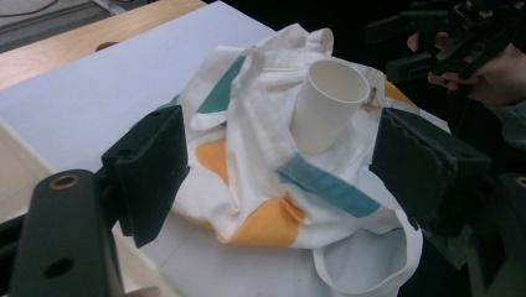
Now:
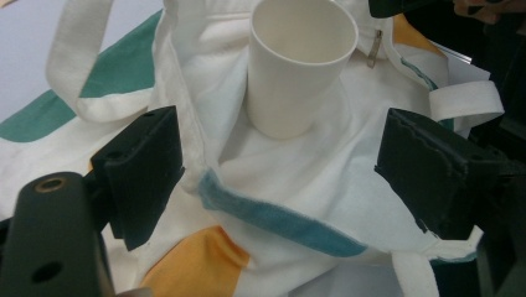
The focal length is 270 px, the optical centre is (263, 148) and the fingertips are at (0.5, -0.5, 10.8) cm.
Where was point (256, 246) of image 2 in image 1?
[311, 208]
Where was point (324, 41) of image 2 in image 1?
[345, 91]
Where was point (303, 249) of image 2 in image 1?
[338, 213]
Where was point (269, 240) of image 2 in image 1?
[318, 205]
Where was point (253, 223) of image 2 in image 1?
[315, 188]
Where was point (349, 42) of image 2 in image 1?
[363, 92]
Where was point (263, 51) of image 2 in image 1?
[316, 92]
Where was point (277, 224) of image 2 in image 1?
[330, 188]
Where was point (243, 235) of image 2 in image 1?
[303, 200]
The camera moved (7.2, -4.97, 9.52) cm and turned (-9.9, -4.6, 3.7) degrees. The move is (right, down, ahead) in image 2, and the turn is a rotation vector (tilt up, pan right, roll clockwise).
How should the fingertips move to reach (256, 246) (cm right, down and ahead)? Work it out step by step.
Same point in image 1: (311, 208)
Lens distortion: small
Corrected for the turn = (311, 208) rotated by (9.9, 4.6, -3.7) degrees = (335, 157)
Disparity in y = 157 - 246 = -89 px
Pixels from centre = 157 - 148 = 9 px
Depth = (focal length * move down - pixels from centre * move ahead) / disparity = (270 * (-4.97) - 9 * 9.52) / (-89) = (-1341.9 - 85.68) / (-89) = -1427.58 / (-89) = 16.0 cm
Right of the camera = (x - centre x) * depth / focal length = (256 - 263) * 16.0 / 270 = -0.4 cm
Down from the camera = (y - centre y) * depth / focal length = (246 - 148) * 16.0 / 270 = 5.8 cm
From the fingertips = (right, down, depth) - fingertips = (-0.4, 5.8, 16.0) - (0.5, -0.5, 10.8) = (-0.9, 6.3, 5.2) cm
Between the fingers? no
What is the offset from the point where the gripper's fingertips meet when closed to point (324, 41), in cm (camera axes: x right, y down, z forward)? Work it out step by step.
Same point in image 1: (345, 91)
Lens distortion: small
Corrected for the turn = (345, 91) rotated by (9.9, 4.6, -3.7) degrees = (369, 31)
Disparity in x = 369 - 324 = 45 px
Pixels from centre = 369 - 263 = 106 px
Depth = (focal length * move right - pixels from centre * move ahead) / disparity = (270 * 7.2 - 106 * 9.52) / 45 = (1944 - 1009.12) / 45 = 934.88 / 45 = 20.8 cm
Right of the camera = (x - centre x) * depth / focal length = (324 - 263) * 20.8 / 270 = 4.7 cm
Down from the camera = (y - centre y) * depth / focal length = (41 - 148) * 20.8 / 270 = -8.2 cm
From the fingertips = (right, down, depth) - fingertips = (4.7, -8.2, 20.8) - (0.5, -0.5, 10.8) = (4.2, -7.7, 10.0) cm
Between the fingers? no
